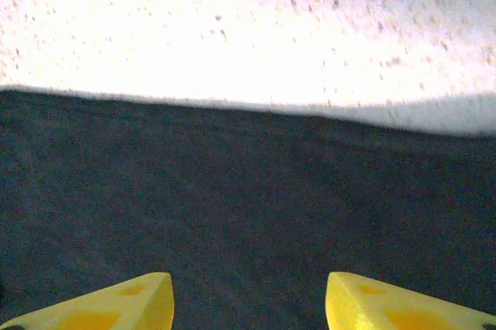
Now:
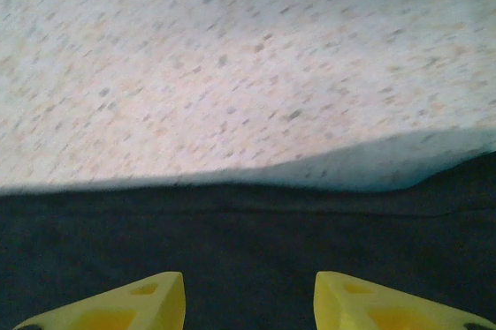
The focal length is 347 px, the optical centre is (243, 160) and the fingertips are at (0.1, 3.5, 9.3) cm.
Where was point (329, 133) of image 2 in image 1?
[423, 83]
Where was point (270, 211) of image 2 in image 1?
[352, 147]
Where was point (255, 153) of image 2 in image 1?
[346, 93]
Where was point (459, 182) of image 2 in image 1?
out of view
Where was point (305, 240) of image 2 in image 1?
[381, 178]
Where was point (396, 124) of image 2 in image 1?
[491, 83]
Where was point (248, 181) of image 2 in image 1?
[337, 116]
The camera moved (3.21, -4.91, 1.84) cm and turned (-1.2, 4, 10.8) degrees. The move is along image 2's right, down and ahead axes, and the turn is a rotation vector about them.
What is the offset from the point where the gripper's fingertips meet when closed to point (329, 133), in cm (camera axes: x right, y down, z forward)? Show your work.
Match in image 1: (423, 83)
Lens distortion: small
With the camera's turn undone = (423, 83) rotated by (1.2, -4, -10.8) degrees = (377, 49)
Shift in y = 49 − 133 = -84 px
Pixels from centre = 49 − 160 = -111 px
Depth = (focal length × move down − pixels from centre × move ahead) ÷ shift = (347 × (-4.91) − (-111) × 1.84) ÷ (-84) = (-1703.77 − (-204.24)) ÷ (-84) = -1499.53 ÷ (-84) = 17.9 cm
Right of the camera = (x − centre x) × depth ÷ focal length = (329 − 243) × 17.9 ÷ 347 = 4.4 cm
Down from the camera = (y − centre y) × depth ÷ focal length = (133 − 160) × 17.9 ÷ 347 = -1.4 cm
From the fingertips = (right, down, depth) − fingertips = (4.4, -1.4, 17.9) − (0.1, 3.5, 9.3) = (4.3, -4.9, 8.6) cm
Between the fingers? no
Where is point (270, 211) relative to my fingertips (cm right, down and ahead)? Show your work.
Match in image 1: (352, 147)
Lens distortion: small
With the camera's turn undone = (352, 147) rotated by (1.2, -4, -10.8) degrees = (321, 122)
Shift in y = 122 − 211 = -89 px
Pixels from centre = 122 − 160 = -38 px
Depth = (focal length × move down − pixels from centre × move ahead) ÷ shift = (347 × (-4.91) − (-38) × 1.84) ÷ (-89) = (-1703.77 − (-69.92)) ÷ (-89) = -1633.85 ÷ (-89) = 18.4 cm
Right of the camera = (x − centre x) × depth ÷ focal length = (270 − 243) × 18.4 ÷ 347 = 1.4 cm
Down from the camera = (y − centre y) × depth ÷ focal length = (211 − 160) × 18.4 ÷ 347 = 2.7 cm
From the fingertips = (right, down, depth) − fingertips = (1.4, 2.7, 18.4) − (0.1, 3.5, 9.3) = (1.3, -0.8, 9.1) cm
Between the fingers? no
